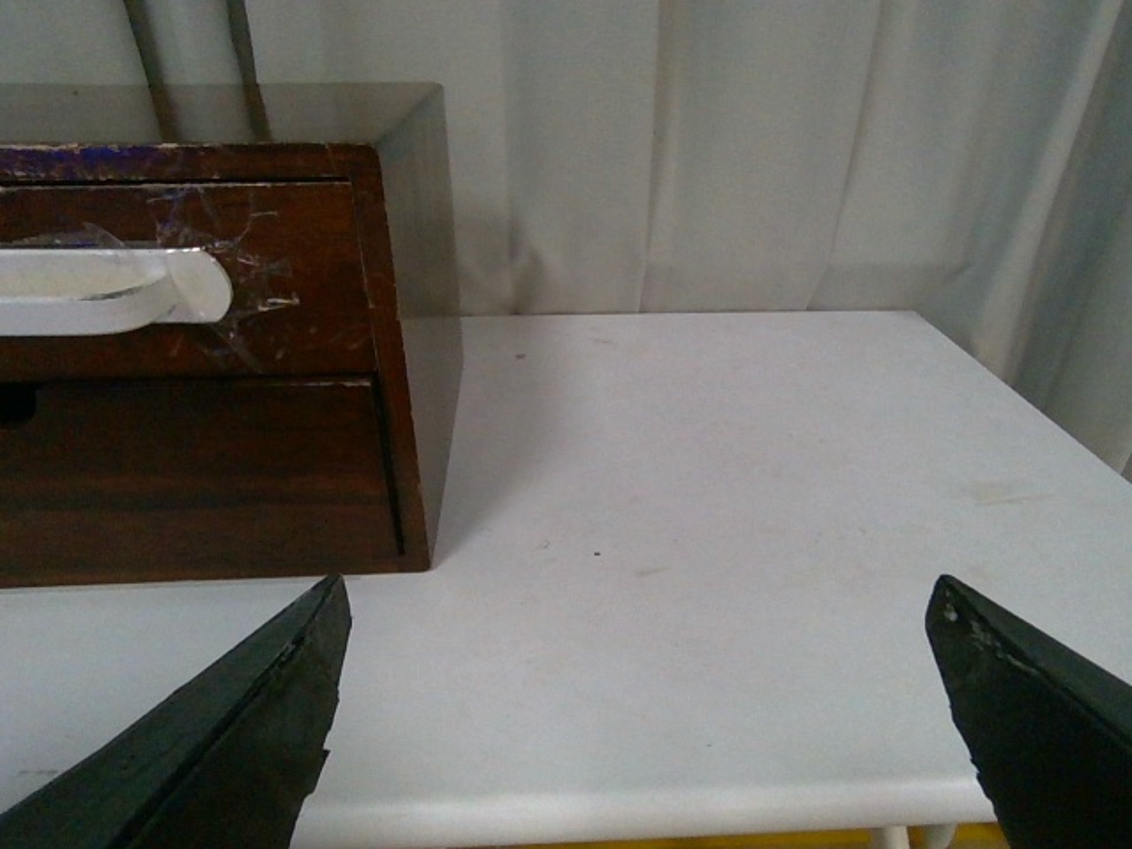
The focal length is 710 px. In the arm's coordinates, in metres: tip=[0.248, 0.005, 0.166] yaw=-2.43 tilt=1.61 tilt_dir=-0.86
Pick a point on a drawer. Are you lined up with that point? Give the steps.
Drawer: pixel (135, 478)
Going straight down, the gripper lands: below the image
Error right in the image ≈ -0.210 m
Error up in the image ≈ 0.198 m
Image right, in the arm's axes = (cos(yaw), sin(yaw)) = (cos(-2.43), sin(-2.43)) = (-0.757, -0.653)
Image up, in the arm's axes = (-sin(yaw), cos(yaw)) = (0.653, -0.757)
Move = error right × image right + error up × image up = -0.210 × (-0.757, -0.653) + 0.198 × (0.653, -0.757) = (0.288, -0.013) m
New position = tip + move = (0.248, 0.005) + (0.288, -0.013) = (0.536, -0.008) m
Distance to move = √(0.288² + (-0.013)²) = 0.288 m
Lined up (within 0.02 m)? 0.288 ≥ 0.02, so no
